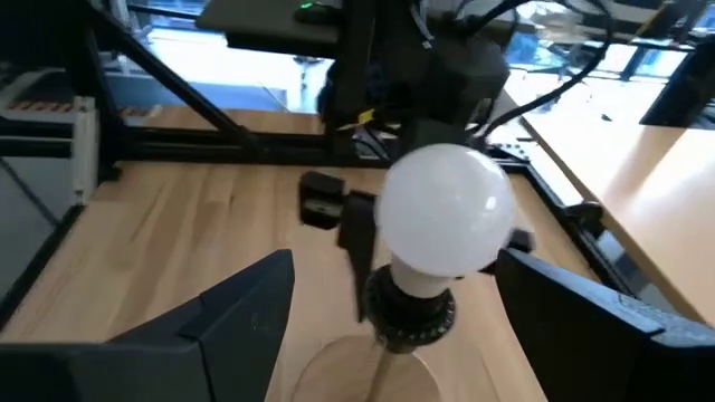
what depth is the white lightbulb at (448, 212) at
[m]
about 0.151 metres
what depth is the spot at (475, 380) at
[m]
about 0.387 metres
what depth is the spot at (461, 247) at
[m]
about 0.154 metres
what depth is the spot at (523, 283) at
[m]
about 0.091 metres
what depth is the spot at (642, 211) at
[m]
about 0.700 metres
